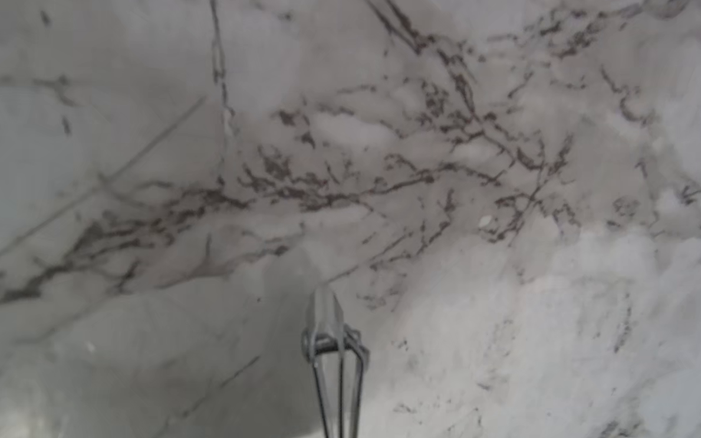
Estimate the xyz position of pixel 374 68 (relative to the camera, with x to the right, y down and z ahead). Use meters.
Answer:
(0.005, -0.031, 0.094)

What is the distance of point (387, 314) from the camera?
0.107m

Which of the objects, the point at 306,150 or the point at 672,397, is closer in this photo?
the point at 306,150

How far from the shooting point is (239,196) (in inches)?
3.36

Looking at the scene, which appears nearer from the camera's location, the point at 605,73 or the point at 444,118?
the point at 444,118

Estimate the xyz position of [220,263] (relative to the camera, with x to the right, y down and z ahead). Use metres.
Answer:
(-0.029, 0.009, 0.086)

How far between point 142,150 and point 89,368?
43 mm

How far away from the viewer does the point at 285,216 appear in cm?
9.0

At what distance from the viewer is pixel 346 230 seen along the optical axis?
9.8 cm

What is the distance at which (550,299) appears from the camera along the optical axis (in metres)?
0.136

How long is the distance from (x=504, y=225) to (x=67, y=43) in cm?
11.1

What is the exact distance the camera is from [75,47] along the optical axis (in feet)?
0.229

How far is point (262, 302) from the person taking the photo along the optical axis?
9.1cm

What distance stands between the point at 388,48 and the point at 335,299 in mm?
56

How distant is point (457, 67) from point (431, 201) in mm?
31

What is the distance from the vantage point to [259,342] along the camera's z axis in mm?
92

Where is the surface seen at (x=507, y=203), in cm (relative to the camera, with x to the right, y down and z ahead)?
(4.6, -0.4, 11.9)

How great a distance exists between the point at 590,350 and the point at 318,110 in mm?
137

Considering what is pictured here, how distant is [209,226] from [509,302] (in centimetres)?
9.5

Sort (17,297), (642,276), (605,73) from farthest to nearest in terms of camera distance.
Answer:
(642,276)
(605,73)
(17,297)

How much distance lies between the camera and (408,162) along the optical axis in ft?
0.335

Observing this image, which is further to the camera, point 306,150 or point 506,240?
point 506,240

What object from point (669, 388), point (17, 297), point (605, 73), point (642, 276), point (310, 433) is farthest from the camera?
point (669, 388)
